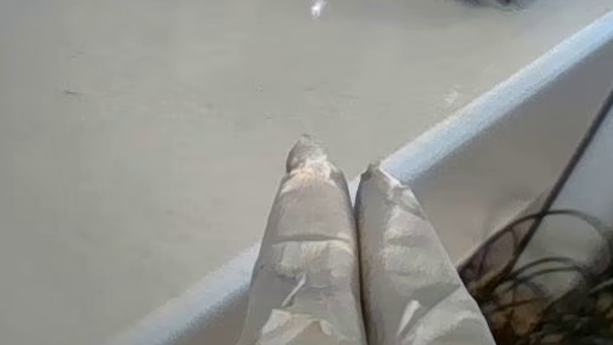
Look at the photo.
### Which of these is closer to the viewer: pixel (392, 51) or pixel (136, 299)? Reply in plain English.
Going with pixel (136, 299).

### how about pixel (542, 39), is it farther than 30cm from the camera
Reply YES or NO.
YES.

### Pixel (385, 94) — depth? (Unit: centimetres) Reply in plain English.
Roughly 65.2cm from the viewpoint.

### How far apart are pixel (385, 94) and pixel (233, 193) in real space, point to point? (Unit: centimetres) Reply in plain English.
The distance is about 18.1cm.

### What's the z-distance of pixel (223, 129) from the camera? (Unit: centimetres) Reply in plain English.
I'd say 57.6cm.

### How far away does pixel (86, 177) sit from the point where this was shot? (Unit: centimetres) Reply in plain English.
It's 51.3cm away.

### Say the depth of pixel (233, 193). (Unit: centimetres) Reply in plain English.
Estimated at 53.9cm.

